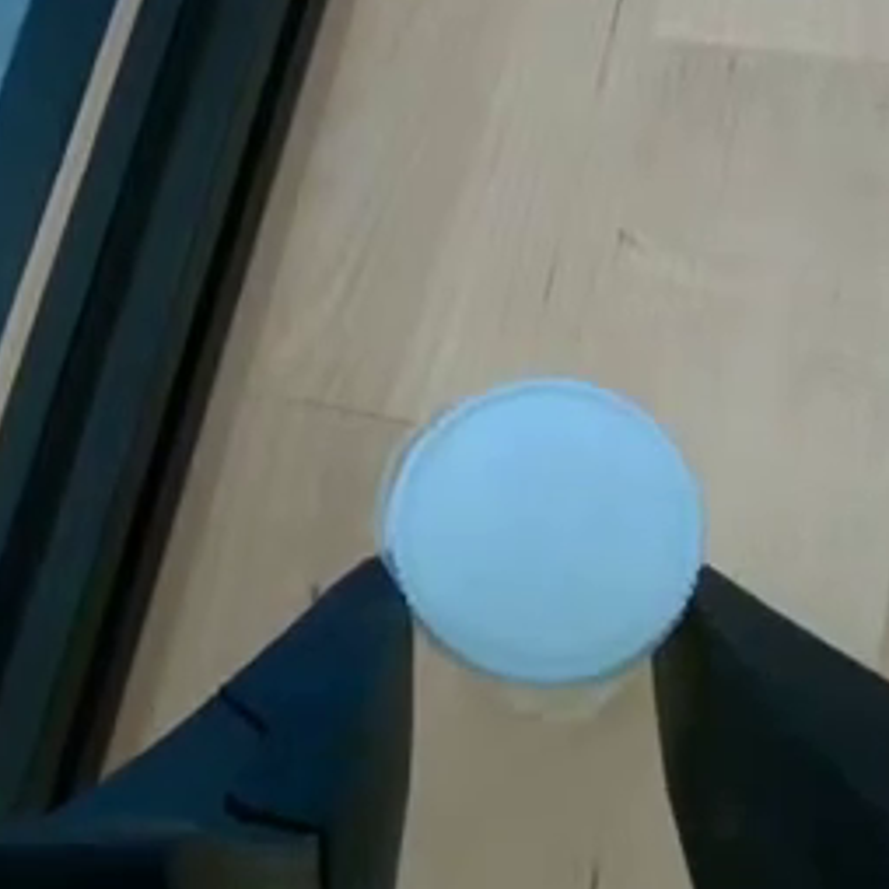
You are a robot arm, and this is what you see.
Judging by the image, how wide do you think the white-capped bottle near (540, 537) is? In m, please. Digits only.

0.027

